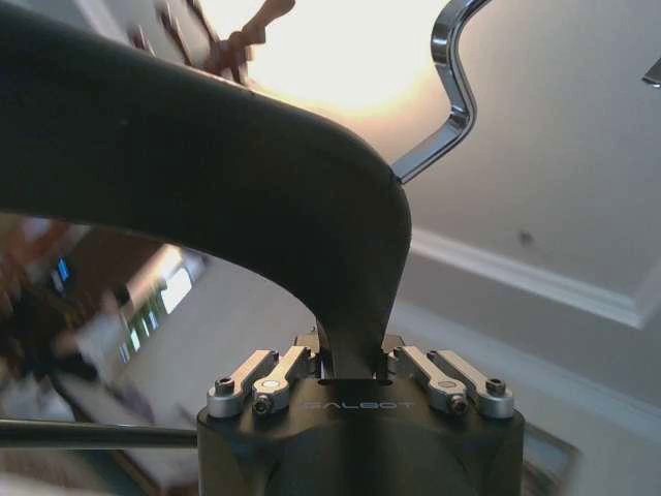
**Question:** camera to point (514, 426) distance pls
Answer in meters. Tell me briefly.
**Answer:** The camera is separated from point (514, 426) by 0.103m.

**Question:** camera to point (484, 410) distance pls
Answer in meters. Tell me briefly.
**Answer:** The camera is separated from point (484, 410) by 0.107m.

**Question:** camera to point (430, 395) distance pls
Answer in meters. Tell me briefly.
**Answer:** The camera is separated from point (430, 395) by 0.115m.

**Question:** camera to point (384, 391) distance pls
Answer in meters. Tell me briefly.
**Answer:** The camera is separated from point (384, 391) by 0.122m.

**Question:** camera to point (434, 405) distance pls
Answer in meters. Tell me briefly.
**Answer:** The camera is separated from point (434, 405) by 0.112m.

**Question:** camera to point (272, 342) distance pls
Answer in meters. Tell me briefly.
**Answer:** The camera is separated from point (272, 342) by 3.542m.

